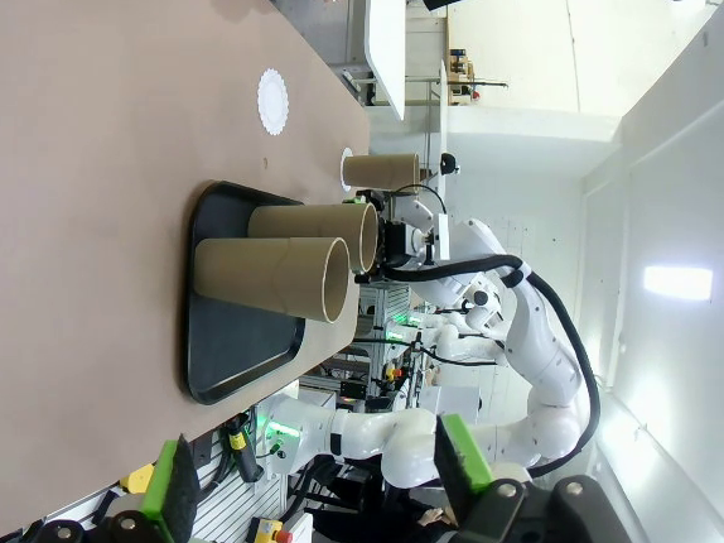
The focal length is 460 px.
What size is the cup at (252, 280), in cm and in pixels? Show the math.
True size ≈ 16.8 cm
Edges: (193, 280), (347, 280)
Size in pixels = 347 − 193 = 154 px
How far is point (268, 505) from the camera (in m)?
1.09
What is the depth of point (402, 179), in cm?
90.8
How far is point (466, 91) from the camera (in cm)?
373.4
